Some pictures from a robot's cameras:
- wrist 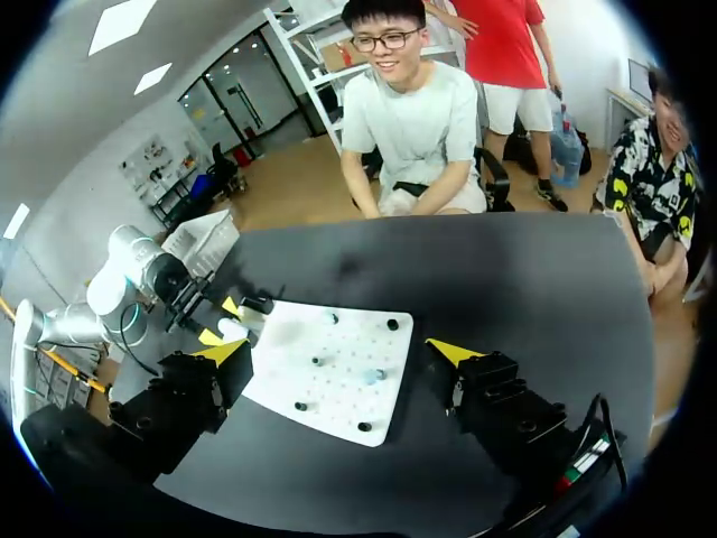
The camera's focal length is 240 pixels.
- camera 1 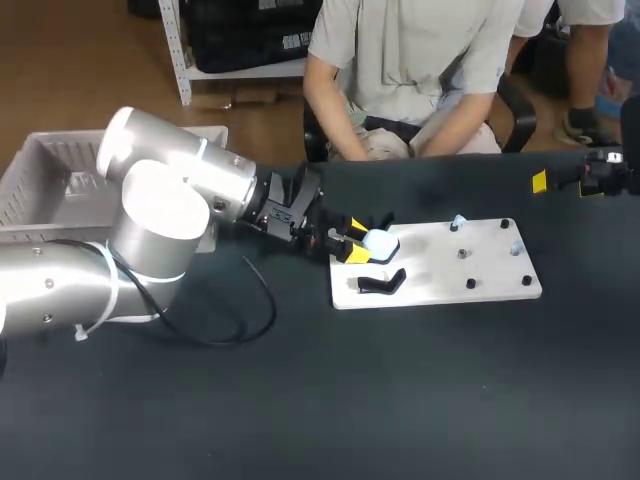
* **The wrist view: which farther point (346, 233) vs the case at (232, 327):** Point (346, 233)
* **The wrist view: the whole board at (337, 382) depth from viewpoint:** 25 cm
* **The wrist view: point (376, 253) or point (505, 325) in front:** Point (505, 325)
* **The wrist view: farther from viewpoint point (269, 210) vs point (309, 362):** Point (269, 210)
